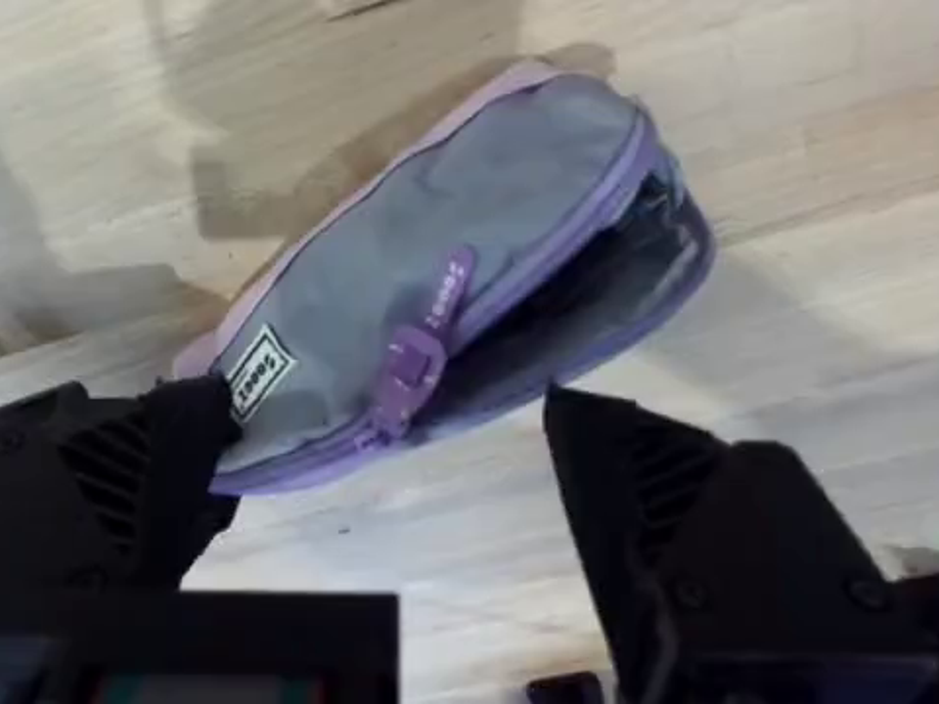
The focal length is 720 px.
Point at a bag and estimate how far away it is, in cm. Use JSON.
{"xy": [515, 253], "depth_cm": 21.1}
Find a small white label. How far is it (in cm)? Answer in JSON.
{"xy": [263, 364], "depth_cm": 27.5}
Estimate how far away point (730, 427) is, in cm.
36.3
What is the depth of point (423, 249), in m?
0.230
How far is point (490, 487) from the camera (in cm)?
38.4
